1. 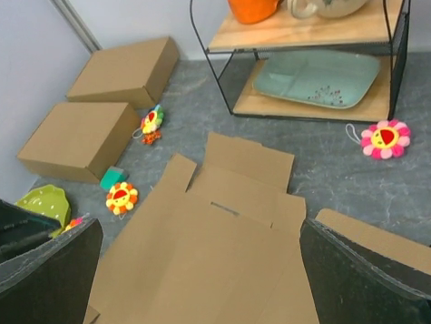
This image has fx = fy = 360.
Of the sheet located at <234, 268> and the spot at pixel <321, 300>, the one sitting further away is the sheet located at <234, 268>.
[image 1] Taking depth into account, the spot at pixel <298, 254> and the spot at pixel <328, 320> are 16 inches apart.
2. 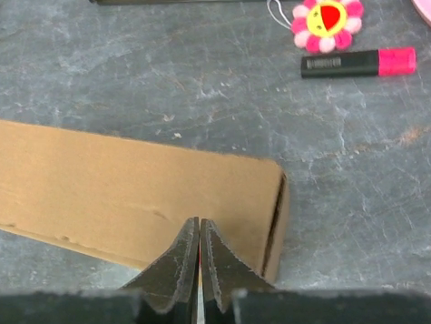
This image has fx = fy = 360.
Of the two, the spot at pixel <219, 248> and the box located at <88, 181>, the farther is the box located at <88, 181>.
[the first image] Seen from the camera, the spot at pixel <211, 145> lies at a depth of 26 inches.
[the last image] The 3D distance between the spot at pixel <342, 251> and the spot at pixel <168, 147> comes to 8 inches.
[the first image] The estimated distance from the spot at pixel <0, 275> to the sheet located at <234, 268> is 19 inches.
